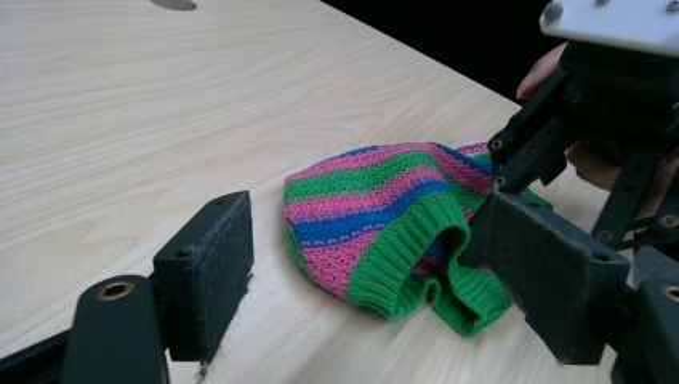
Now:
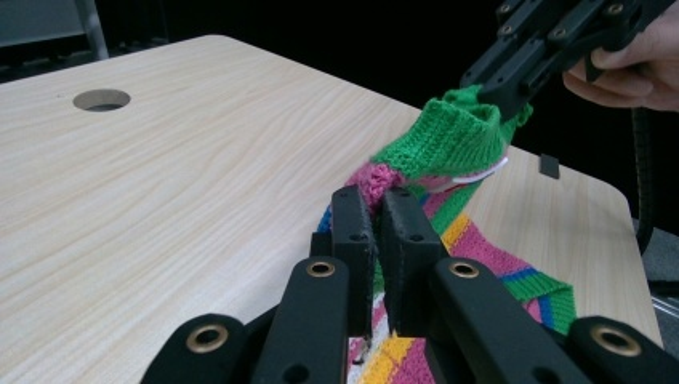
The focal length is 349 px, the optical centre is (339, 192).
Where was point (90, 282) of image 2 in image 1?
[153, 108]
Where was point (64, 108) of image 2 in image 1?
[143, 1]
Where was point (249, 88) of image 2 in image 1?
[299, 22]
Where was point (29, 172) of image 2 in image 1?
[112, 33]
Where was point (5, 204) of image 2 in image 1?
[93, 48]
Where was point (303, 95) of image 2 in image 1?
[347, 36]
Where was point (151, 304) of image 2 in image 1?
[198, 132]
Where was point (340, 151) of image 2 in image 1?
[372, 79]
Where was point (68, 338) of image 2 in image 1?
[133, 135]
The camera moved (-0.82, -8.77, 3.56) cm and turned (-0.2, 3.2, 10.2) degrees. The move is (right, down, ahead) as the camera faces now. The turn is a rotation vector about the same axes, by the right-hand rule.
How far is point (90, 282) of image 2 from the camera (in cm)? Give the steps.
In image 1: (153, 108)
Lens distortion: small
Without the rotation = (153, 108) rotated by (0.2, -3.2, -10.2) degrees = (114, 141)
Shift in y = 141 - 282 = -141 px
Pixels from centre = 141 - 192 = -51 px
Depth = (focal length * move down - pixels from centre * move ahead) / shift = (349 * (-8.77) - (-51) * 3.56) / (-141) = (-3060.73 - (-181.56)) / (-141) = -2879.17 / (-141) = 20.4 cm
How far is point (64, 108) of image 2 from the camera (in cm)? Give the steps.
In image 1: (143, 1)
Lens distortion: small
Without the rotation = (143, 1) rotated by (0.2, -3.2, -10.2) degrees = (84, 33)
Shift in y = 33 - 108 = -75 px
Pixels from centre = 33 - 192 = -159 px
Depth = (focal length * move down - pixels from centre * move ahead) / shift = (349 * (-8.77) - (-159) * 3.56) / (-75) = (-3060.73 - (-566.04)) / (-75) = -2494.69 / (-75) = 33.3 cm
